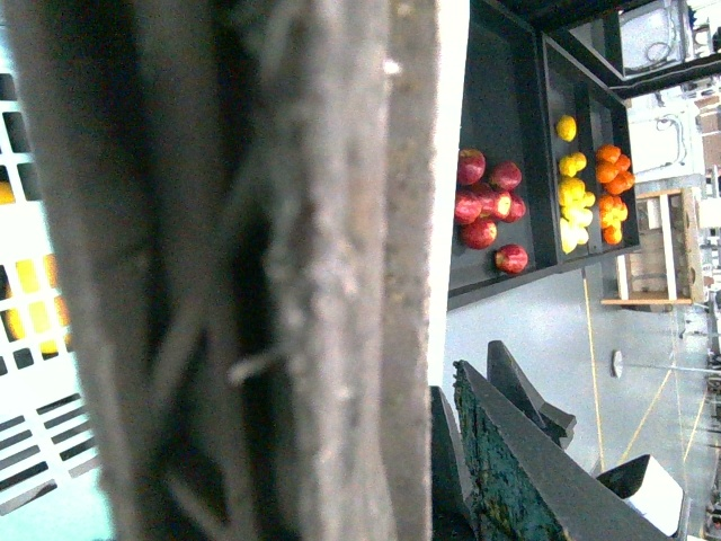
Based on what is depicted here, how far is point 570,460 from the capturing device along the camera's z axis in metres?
0.07

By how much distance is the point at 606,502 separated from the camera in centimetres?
6.3

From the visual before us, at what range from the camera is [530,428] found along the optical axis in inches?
3.04

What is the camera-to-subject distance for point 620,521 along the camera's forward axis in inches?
2.39

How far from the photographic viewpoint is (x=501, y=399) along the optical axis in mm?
85

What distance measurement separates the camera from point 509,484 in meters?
0.07

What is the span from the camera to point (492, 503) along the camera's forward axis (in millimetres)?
79

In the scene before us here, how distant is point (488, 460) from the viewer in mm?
81

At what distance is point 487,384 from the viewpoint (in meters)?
0.09
